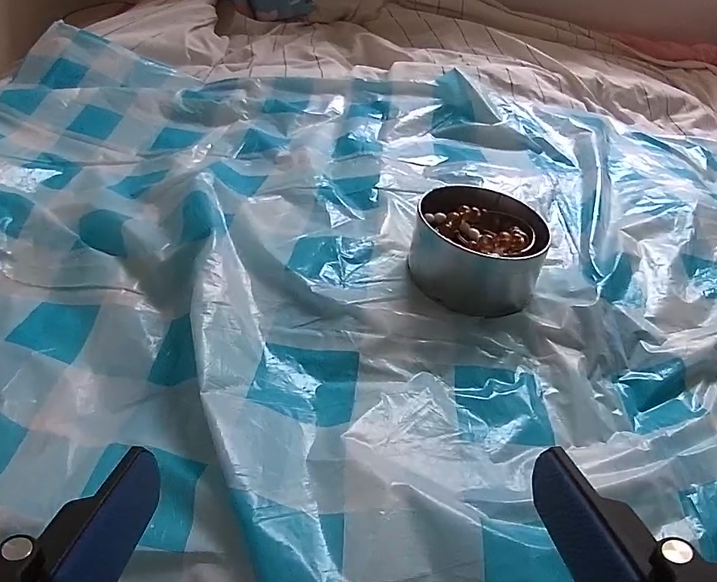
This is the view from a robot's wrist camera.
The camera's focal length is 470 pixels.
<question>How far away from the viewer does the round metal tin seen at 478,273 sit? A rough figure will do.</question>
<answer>29 centimeters</answer>
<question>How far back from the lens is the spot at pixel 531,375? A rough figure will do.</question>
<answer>26 centimeters</answer>
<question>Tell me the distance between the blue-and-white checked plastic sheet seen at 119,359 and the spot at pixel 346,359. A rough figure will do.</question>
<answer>14 centimeters</answer>
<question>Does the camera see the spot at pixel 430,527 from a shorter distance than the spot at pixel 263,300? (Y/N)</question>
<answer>Y</answer>
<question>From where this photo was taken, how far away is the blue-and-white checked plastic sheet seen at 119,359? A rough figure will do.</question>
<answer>26 centimeters</answer>
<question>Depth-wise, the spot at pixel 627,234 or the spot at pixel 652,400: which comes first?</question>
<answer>the spot at pixel 652,400</answer>
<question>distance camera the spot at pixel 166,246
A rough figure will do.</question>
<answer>32 centimeters</answer>
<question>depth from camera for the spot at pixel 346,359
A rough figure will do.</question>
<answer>26 centimeters</answer>
